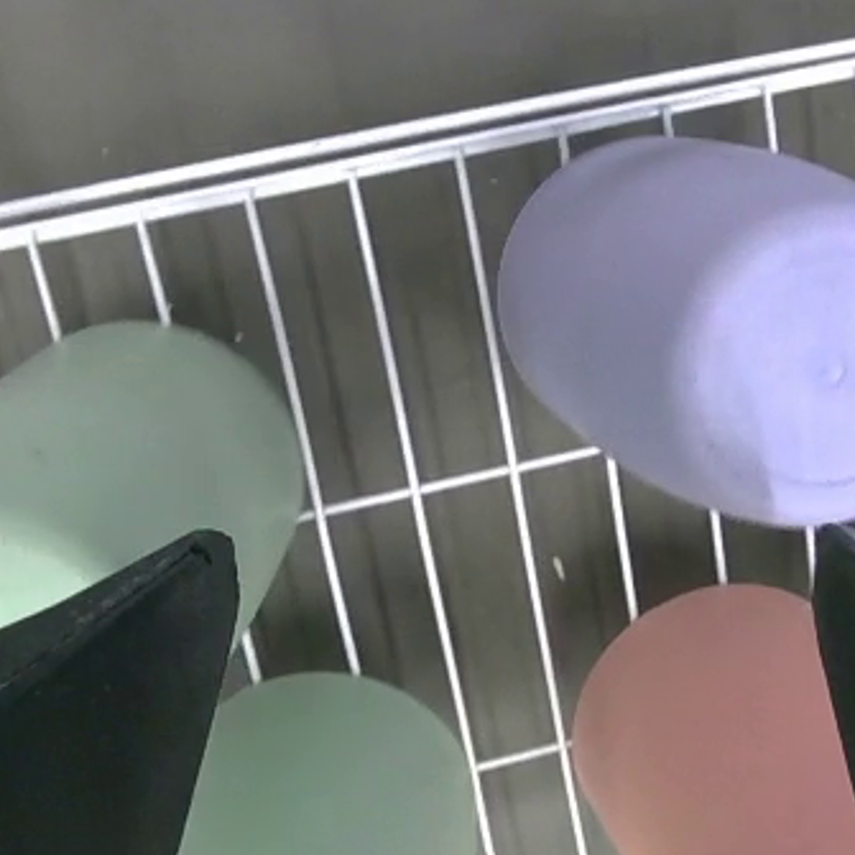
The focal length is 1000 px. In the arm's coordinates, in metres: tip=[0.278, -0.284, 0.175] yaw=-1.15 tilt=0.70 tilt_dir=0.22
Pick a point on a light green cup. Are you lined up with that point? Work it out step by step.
Light green cup: pixel (128, 437)
Going straight down, the gripper lands at: (435, 395)
Offset right in the image ≈ -0.063 m
Offset up in the image ≈ 0.013 m, after correcting for the viewing angle (in raw pixels, the point is below the landing spot)
Image right, in the arm's axes = (cos(yaw), sin(yaw)) = (cos(-1.15), sin(-1.15)) = (0.408, -0.913)
Image up, in the arm's axes = (-sin(yaw), cos(yaw)) = (0.913, 0.408)
Move = offset right × image right + offset up × image up = -0.063 × (0.408, -0.913) + 0.013 × (0.913, 0.408) = (-0.014, 0.063) m
Target = tip + move = (0.278, -0.284) + (-0.014, 0.063) = (0.264, -0.221) m
Length of the move = √((-0.014)² + 0.063²) = 0.065 m
Lined up (within 0.02 m)? 0.065 ≥ 0.02, so no
